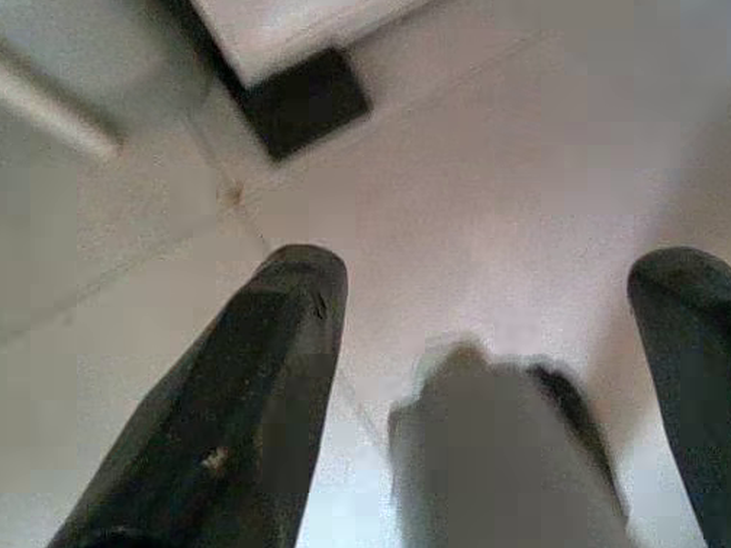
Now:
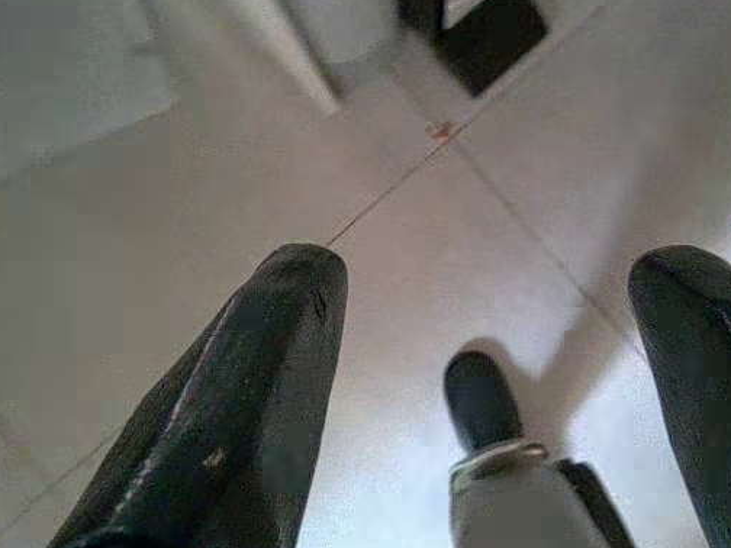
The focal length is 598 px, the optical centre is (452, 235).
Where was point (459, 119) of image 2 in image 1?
[254, 183]
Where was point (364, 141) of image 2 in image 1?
[139, 190]
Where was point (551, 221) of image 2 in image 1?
hidden
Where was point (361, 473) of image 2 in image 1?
out of view
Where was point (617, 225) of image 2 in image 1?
[410, 340]
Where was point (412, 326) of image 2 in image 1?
hidden
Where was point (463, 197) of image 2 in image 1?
[236, 275]
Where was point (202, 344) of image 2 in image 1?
on the gripper
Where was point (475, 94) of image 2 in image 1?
[274, 159]
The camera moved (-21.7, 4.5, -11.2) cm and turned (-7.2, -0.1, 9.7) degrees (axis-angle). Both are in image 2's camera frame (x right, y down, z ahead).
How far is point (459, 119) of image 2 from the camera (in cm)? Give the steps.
In image 1: (254, 183)
Lens distortion: small
Corrected for the turn = (254, 183) rotated by (7.2, 0.1, -9.7) degrees = (240, 141)
Disparity in x = 240 - 459 = -219 px
Pixels from centre = 240 - 452 = -212 px
Depth = (focal length × move right - pixels from centre × move ahead) / disparity = (598 × (-21.7) - (-212) × (-11.2)) / (-219) = (-12976.6 - 2374.4) / (-219) = -15351 / (-219) = 70.1 cm
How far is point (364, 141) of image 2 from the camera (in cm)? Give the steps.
In image 1: (139, 190)
Lens distortion: small
Corrected for the turn = (139, 190) rotated by (7.2, 0.1, -9.7) degrees = (127, 168)
Disparity in x = 127 - 364 = -237 px
Pixels from centre = 127 - 452 = -325 px
Depth = (focal length × move right - pixels from centre × move ahead) / disparity = (598 × (-21.7) - (-325) × (-11.2)) / (-237) = (-12976.6 - 3640) / (-237) = -16616.6 / (-237) = 70.1 cm
